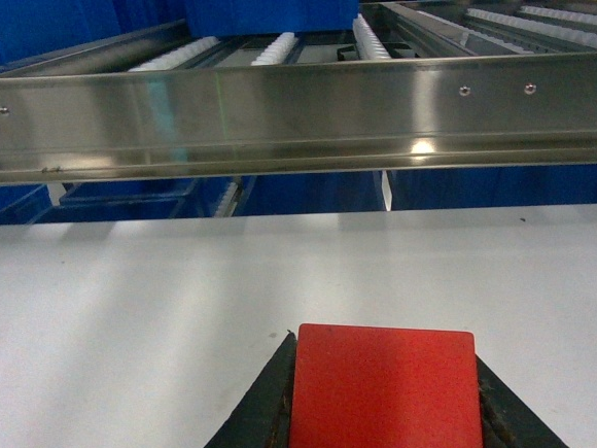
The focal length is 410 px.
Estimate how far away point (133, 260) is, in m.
0.45
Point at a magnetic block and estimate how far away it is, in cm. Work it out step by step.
Pixel: (385, 413)
Edge pixels: (292, 409), (480, 409)
Apparent size = 480 - 292 = 188 px
Real size ≈ 3.5 cm
Depth = focal length × real size / apparent size = 410 × 3.5 / 188 = 7.6 cm
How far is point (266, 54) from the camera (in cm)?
56.5
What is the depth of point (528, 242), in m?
0.45
